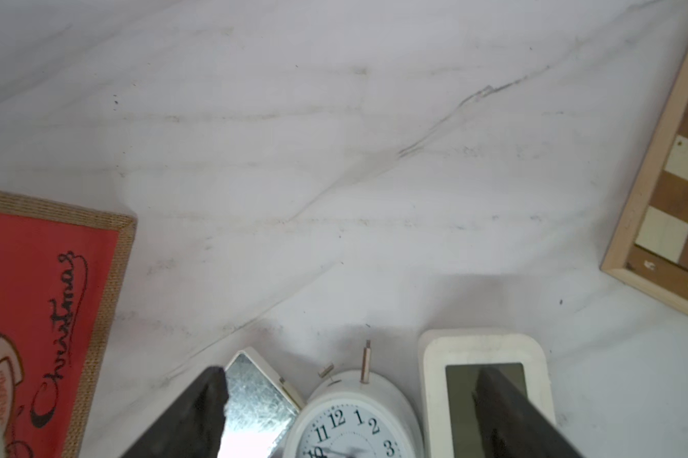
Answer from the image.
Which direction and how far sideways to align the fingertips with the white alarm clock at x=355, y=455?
3 mm to the right

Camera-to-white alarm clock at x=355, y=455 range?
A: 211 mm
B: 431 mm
A

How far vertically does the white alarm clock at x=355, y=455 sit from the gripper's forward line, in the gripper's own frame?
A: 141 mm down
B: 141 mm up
A

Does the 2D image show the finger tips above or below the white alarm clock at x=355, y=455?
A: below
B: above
B

